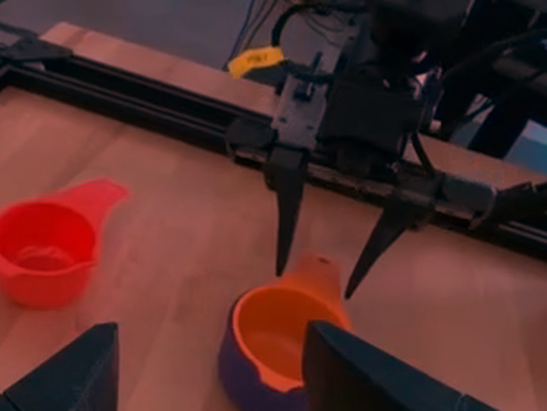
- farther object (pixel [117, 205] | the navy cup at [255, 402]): pixel [117, 205]
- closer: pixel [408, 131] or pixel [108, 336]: pixel [108, 336]
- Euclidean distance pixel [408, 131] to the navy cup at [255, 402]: 7.5 inches
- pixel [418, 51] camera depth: 15.5 inches
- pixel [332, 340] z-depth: 3.8 inches
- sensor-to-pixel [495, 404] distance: 17.4 inches
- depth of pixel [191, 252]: 18.5 inches
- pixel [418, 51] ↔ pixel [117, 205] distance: 10.1 inches
